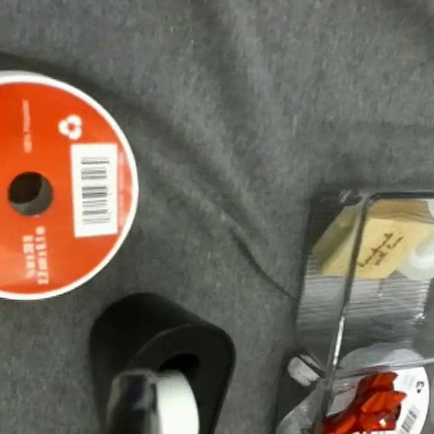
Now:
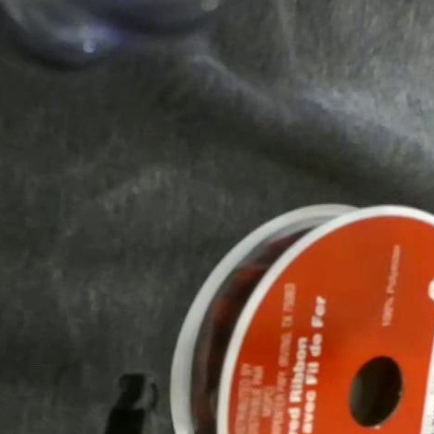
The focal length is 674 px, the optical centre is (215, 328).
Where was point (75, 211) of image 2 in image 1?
out of view
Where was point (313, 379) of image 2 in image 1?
out of view
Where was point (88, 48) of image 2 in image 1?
out of view
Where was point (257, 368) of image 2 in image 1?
out of view
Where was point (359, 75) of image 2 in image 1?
out of view
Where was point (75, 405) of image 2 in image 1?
out of view
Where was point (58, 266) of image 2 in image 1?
out of view
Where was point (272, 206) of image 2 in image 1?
out of view
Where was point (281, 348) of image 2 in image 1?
out of view
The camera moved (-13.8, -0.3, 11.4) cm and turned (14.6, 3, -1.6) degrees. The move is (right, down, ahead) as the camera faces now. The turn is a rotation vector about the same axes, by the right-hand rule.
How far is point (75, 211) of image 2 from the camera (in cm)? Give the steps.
In image 1: out of view, so can't triangulate
Estimated depth ≈ 15.9 cm
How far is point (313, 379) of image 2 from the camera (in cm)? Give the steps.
In image 1: out of view, so can't triangulate
Estimated depth ≈ 16.7 cm
